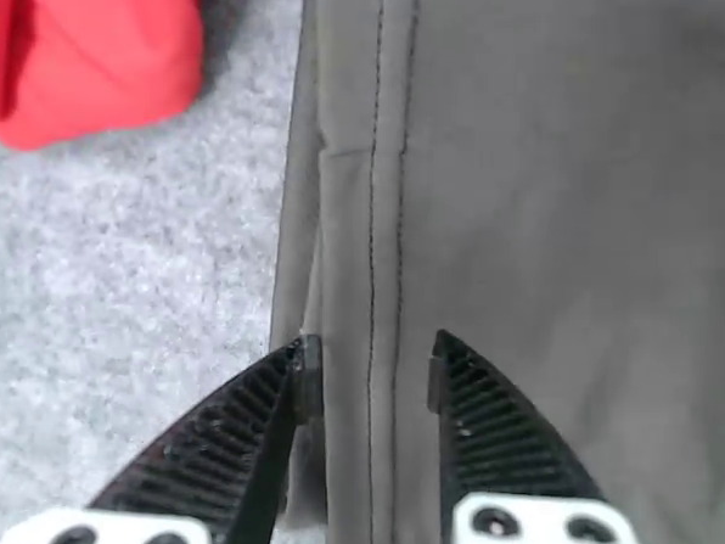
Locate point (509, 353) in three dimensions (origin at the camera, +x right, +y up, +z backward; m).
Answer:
(0.038, -0.021, -0.144)

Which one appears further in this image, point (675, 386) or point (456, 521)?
point (675, 386)

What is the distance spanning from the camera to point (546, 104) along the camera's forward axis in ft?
0.41

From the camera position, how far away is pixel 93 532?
7.0cm

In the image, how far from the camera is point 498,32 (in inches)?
4.66

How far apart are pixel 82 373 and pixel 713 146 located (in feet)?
0.55

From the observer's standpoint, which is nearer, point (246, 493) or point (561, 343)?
point (246, 493)

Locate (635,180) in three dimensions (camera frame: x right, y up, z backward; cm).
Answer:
(6.3, 2.1, -13.0)

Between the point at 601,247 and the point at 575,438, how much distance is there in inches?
2.08

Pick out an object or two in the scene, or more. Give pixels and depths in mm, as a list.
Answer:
- red shirt (79, 49): 101 mm
- stitched hem (382, 219): 127 mm

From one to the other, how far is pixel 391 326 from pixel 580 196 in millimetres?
54

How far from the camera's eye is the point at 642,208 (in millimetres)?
132

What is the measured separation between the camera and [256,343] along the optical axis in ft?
0.48

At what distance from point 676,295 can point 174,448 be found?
0.12 m

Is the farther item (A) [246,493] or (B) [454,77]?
(B) [454,77]

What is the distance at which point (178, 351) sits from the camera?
14.6 cm

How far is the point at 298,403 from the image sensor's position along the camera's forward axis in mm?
116

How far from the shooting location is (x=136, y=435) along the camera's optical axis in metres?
0.16
